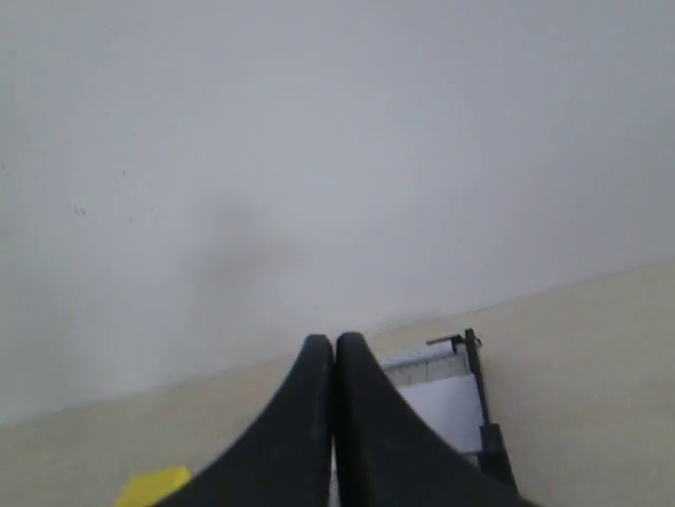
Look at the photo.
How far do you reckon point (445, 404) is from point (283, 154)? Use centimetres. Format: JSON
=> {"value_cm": 36.2}
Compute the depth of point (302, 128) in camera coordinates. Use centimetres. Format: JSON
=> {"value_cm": 65.6}
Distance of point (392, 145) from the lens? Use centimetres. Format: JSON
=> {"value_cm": 64.7}
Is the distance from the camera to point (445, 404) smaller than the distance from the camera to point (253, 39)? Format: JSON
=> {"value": true}
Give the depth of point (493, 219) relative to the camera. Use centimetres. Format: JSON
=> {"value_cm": 66.0}
